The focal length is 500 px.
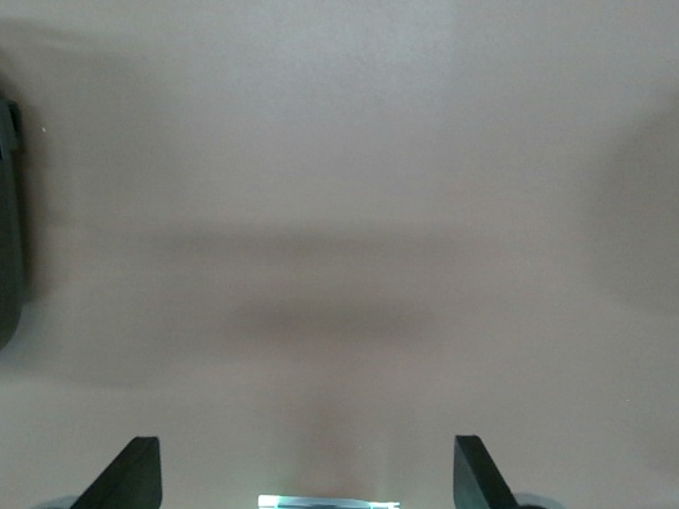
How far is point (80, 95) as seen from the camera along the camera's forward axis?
53.8 centimetres

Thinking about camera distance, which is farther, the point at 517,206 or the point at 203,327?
the point at 203,327

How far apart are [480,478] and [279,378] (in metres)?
0.529

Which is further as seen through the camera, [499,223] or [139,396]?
[139,396]

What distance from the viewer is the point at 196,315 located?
607 millimetres

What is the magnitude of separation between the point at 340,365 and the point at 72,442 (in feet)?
1.223

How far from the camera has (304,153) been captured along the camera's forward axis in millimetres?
555

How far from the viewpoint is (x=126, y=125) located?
1.793ft

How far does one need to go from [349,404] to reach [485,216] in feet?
0.954

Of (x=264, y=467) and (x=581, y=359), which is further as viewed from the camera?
(x=264, y=467)

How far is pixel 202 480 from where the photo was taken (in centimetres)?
67.0

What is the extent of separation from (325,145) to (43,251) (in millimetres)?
355

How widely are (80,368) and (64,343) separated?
1.44 inches

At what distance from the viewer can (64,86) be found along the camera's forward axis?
0.535 meters

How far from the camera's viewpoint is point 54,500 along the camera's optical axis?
0.676 meters

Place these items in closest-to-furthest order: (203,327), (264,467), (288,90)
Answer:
(288,90)
(203,327)
(264,467)

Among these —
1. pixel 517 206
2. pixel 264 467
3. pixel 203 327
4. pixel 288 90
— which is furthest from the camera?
pixel 264 467

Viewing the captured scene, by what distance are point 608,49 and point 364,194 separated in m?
0.302

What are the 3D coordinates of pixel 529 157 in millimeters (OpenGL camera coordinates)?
(213, 109, -558)

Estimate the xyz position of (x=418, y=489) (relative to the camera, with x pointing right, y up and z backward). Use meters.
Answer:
(0.108, -0.321, -0.676)

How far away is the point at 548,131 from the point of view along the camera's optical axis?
550mm

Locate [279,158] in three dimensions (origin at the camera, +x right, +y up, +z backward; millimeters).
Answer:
(-67, 107, -557)

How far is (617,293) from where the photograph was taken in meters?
0.601
